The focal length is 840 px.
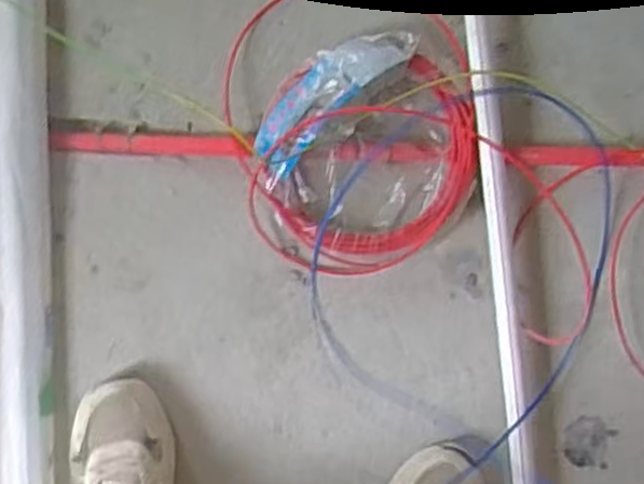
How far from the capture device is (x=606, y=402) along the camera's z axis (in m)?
0.975

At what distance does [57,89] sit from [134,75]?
0.091 metres

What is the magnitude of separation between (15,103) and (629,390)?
2.489 feet

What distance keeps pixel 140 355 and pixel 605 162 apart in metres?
0.566

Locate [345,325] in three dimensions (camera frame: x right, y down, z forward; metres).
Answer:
(0.027, 0.096, 0.961)

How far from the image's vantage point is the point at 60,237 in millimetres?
946

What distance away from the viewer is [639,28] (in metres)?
0.946

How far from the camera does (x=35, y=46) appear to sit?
2.979ft

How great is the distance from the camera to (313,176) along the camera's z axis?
92.1 centimetres

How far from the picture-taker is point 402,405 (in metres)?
0.972

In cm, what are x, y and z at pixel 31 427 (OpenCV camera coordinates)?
(-32.6, 20.8, 94.0)

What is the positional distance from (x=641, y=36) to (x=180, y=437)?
69.4 cm

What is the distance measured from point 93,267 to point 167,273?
84 millimetres

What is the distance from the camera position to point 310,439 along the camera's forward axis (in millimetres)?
976

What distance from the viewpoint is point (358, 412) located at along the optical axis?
96.9 cm

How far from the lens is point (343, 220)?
0.949 meters

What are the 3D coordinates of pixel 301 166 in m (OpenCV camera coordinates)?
(-0.022, -0.082, 0.914)

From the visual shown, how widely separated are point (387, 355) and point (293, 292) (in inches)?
5.14
